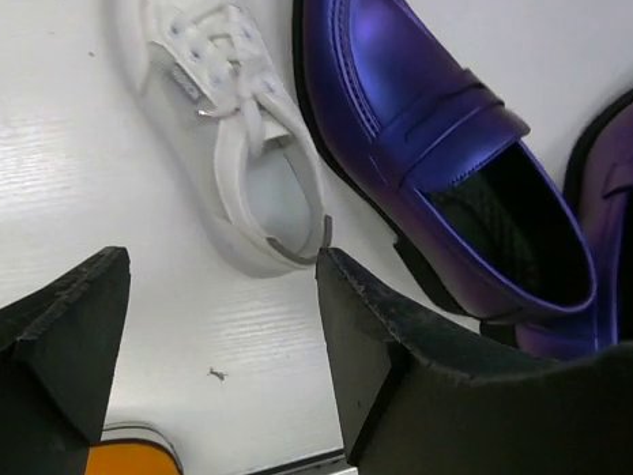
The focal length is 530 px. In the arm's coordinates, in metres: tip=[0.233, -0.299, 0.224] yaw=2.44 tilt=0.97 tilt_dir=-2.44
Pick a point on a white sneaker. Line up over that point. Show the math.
White sneaker: at (202, 75)
Where the gripper would land: (156, 243)
Error right in the picture ≈ 0.019 m
Error up in the picture ≈ 0.097 m
Picture right, in the arm's axes = (cos(yaw), sin(yaw)) = (cos(2.44), sin(2.44)) = (-0.764, 0.645)
Picture up, in the arm's axes = (-sin(yaw), cos(yaw)) = (-0.645, -0.764)
Move = error right · picture right + error up · picture up = 0.019 · (-0.764, 0.645) + 0.097 · (-0.645, -0.764) = (-0.077, -0.062) m
Target = tip + move = (0.233, -0.299) + (-0.077, -0.062) = (0.156, -0.361) m
Length of the move = √((-0.077)² + (-0.062)²) = 0.099 m
Lined up to begin with (within 0.02 m)? 0.099 ≥ 0.02, so no
